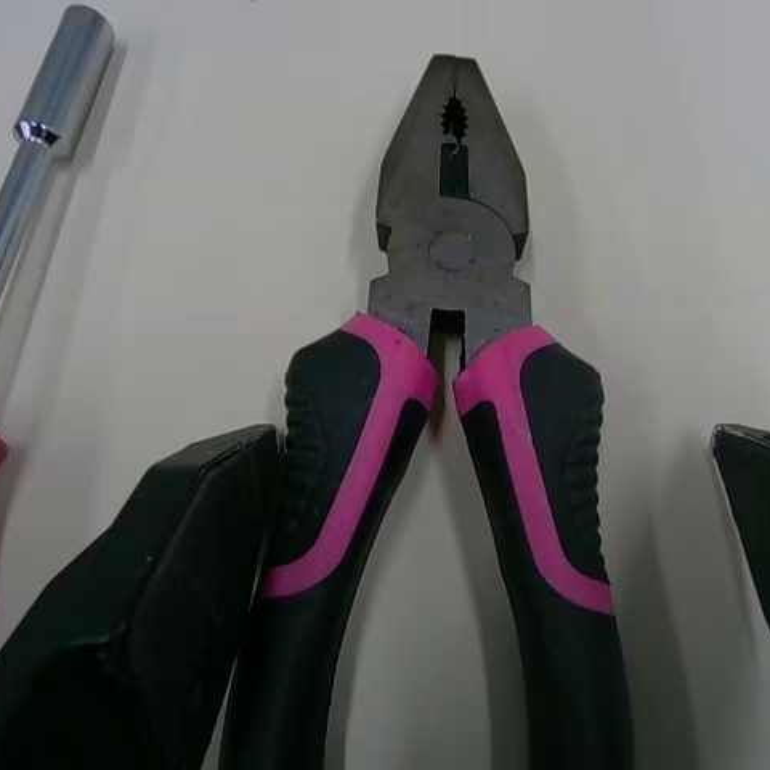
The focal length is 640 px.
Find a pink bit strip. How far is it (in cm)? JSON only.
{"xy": [491, 380], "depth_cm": 9.3}
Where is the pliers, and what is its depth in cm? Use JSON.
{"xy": [451, 209], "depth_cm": 10.9}
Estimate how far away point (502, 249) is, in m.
0.106
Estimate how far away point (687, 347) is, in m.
0.116
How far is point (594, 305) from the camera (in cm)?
11.8
